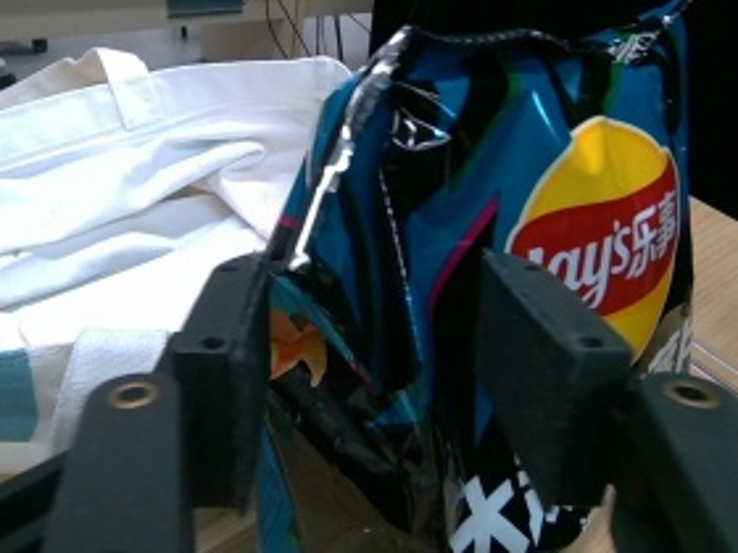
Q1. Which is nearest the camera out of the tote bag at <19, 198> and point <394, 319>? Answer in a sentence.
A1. When the tote bag at <19, 198> and point <394, 319> are compared by distance to the camera, the closer is point <394, 319>.

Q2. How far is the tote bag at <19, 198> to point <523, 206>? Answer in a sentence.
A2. The 3D distance between the tote bag at <19, 198> and point <523, 206> comes to 28.5 cm.

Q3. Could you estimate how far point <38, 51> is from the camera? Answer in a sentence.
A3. The image puts point <38, 51> at a depth of 176.1 cm.

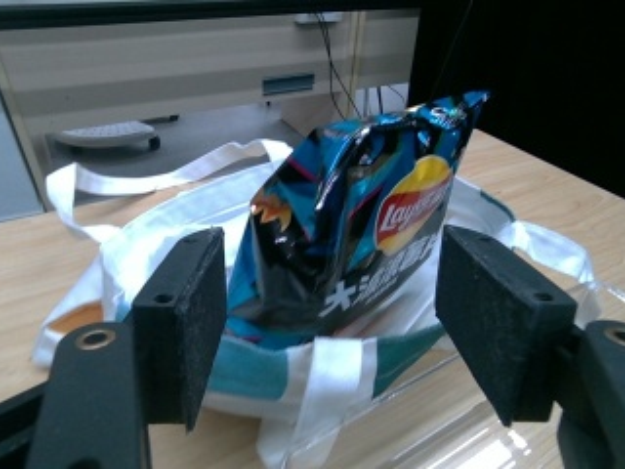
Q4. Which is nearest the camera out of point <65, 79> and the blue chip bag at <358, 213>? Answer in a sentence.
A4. When point <65, 79> and the blue chip bag at <358, 213> are compared by distance to the camera, the closer is the blue chip bag at <358, 213>.

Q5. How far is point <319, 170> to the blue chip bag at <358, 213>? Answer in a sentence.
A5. The 3D distance between point <319, 170> and the blue chip bag at <358, 213> comes to 2.7 cm.

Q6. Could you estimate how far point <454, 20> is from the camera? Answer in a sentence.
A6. The image puts point <454, 20> at a depth of 136.3 cm.

